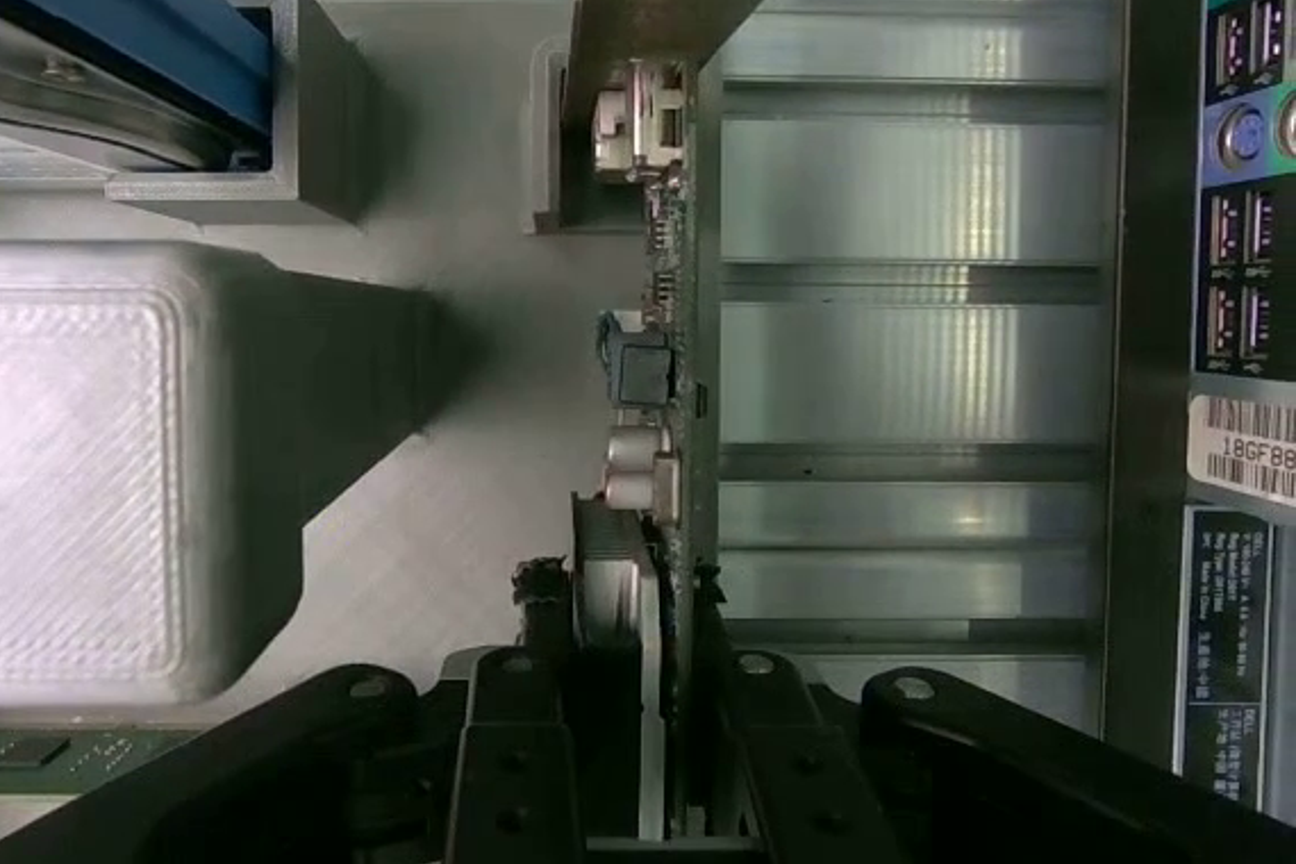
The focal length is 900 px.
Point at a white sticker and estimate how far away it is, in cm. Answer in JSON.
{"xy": [1242, 442], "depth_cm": 16.6}
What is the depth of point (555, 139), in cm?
15.0
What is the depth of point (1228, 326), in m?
0.17
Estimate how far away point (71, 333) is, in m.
0.05
